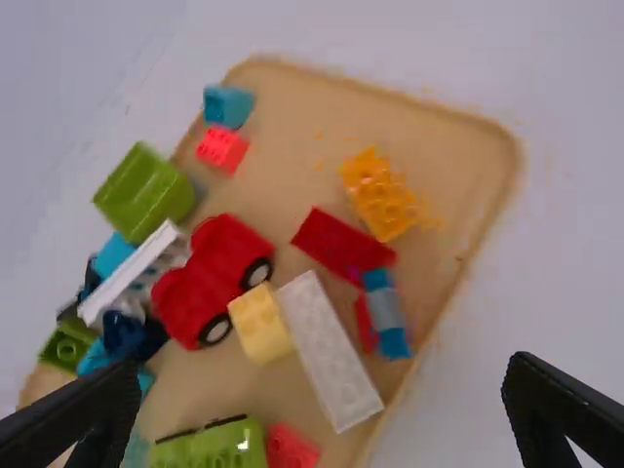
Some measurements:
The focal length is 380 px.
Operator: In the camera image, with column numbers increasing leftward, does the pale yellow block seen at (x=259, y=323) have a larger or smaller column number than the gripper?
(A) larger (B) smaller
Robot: A
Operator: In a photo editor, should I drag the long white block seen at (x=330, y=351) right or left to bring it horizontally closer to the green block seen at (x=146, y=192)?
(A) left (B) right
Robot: A
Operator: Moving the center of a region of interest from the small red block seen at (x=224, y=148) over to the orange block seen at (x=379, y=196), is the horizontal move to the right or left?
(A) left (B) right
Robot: B
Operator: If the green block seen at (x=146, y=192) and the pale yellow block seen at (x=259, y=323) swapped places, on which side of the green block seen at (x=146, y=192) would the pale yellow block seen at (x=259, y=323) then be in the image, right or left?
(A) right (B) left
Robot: B
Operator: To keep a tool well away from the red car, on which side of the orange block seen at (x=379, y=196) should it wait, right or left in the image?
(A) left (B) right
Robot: B
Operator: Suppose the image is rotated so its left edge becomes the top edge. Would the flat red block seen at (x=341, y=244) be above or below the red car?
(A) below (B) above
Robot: A
